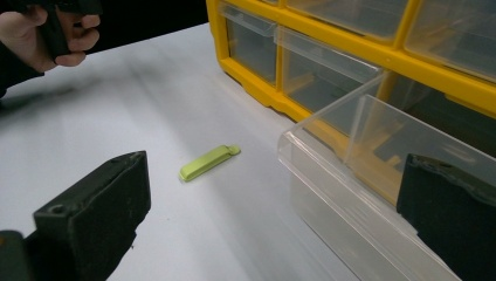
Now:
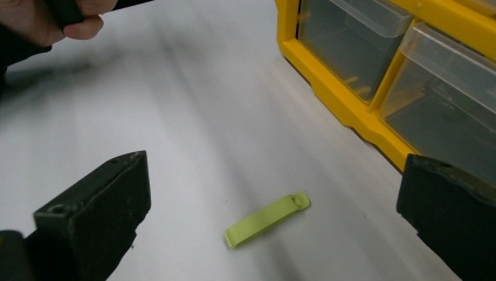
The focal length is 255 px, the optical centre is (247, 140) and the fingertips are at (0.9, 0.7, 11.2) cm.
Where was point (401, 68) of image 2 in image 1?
[284, 56]
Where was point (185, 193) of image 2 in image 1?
[150, 157]
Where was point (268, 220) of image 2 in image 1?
[209, 159]
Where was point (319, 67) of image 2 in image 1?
[246, 71]
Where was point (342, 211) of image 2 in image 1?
[262, 153]
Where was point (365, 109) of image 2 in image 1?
[274, 90]
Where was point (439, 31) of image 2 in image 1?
[292, 29]
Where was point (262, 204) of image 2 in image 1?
[205, 152]
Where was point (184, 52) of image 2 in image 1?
[149, 76]
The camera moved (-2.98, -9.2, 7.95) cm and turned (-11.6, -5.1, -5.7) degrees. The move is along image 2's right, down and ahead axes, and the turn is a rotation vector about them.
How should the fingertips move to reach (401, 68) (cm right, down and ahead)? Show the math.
In image 1: (284, 56)
Lens distortion: small
Without the rotation = (284, 56) rotated by (11.6, 5.1, 5.7) degrees = (324, -3)
Disparity in x = 324 - 401 = -77 px
Pixels from centre = 324 - 247 = 77 px
Depth = (focal length * move right - pixels from centre * move ahead) / disparity = (255 * (-2.98) - 77 * 7.95) / (-77) = (-759.9 - 612.15) / (-77) = -1372.05 / (-77) = 17.8 cm
Right of the camera: about 10.9 cm
Down from the camera: about -5.1 cm
From the fingertips = (right, down, depth) - fingertips = (10.9, -5.1, 17.8) - (0.9, 0.7, 11.2) = (10.0, -5.8, 6.6) cm
Would closing now pinch that exact spot? no
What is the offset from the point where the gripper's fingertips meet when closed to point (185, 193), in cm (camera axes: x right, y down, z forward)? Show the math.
In image 1: (150, 157)
Lens distortion: small
Without the rotation = (150, 157) rotated by (11.6, 5.1, 5.7) degrees = (176, 97)
Disparity in y = 97 - 193 = -96 px
Pixels from centre = 97 - 140 = -43 px
Depth = (focal length * move down - pixels from centre * move ahead) / disparity = (255 * (-9.2) - (-43) * 7.95) / (-96) = (-2346 - (-341.85)) / (-96) = -2004.15 / (-96) = 20.9 cm
Right of the camera = (x - centre x) * depth / focal length = (185 - 247) * 20.9 / 255 = -5.1 cm
Down from the camera = (y - centre y) * depth / focal length = (193 - 140) * 20.9 / 255 = 4.3 cm
From the fingertips = (right, down, depth) - fingertips = (-5.1, 4.3, 20.9) - (0.9, 0.7, 11.2) = (-6.0, 3.6, 9.7) cm
Would closing now pinch that exact spot? no
